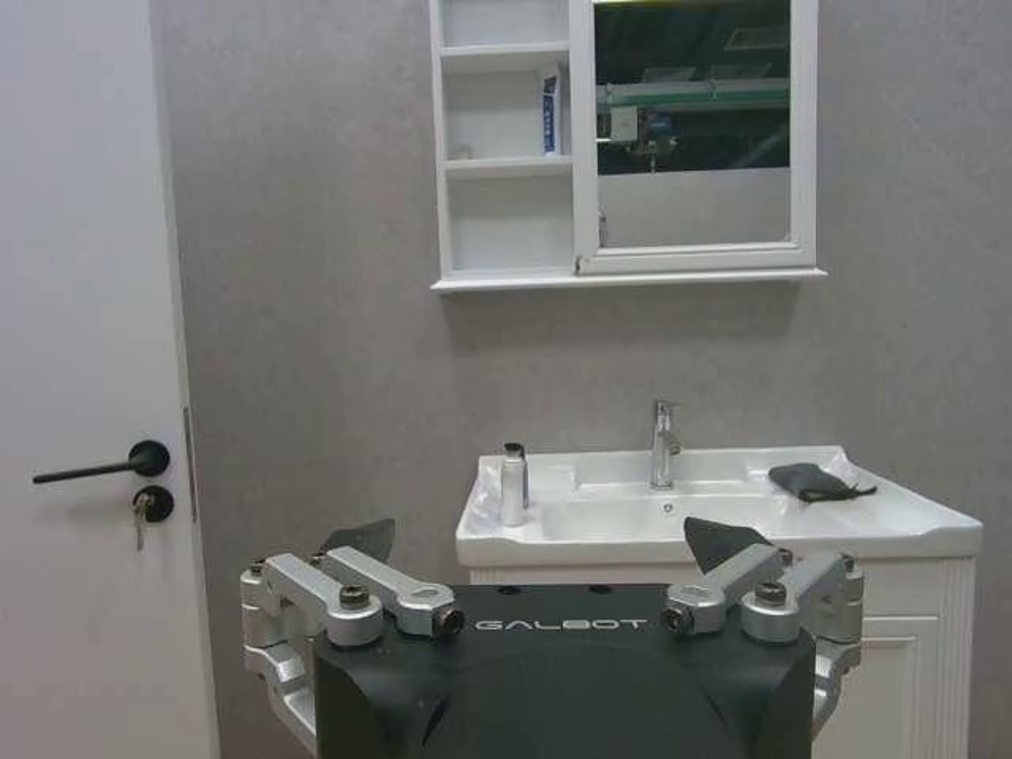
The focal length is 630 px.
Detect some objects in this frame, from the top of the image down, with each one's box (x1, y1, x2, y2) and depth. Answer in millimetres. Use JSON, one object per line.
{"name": "white door", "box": [0, 0, 217, 759], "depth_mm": 870}
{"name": "white mirror cabinet", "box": [430, 0, 824, 293], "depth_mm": 1203}
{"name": "silver faucet", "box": [650, 400, 682, 490], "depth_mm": 1285}
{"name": "white bottle", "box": [500, 443, 528, 527], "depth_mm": 1079}
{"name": "white sink cabinet", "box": [457, 446, 982, 759], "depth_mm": 1177}
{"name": "dark gray cloth", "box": [768, 463, 878, 503], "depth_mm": 1201}
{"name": "metal key", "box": [133, 492, 155, 552], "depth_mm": 828}
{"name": "white door", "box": [814, 617, 946, 759], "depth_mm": 952}

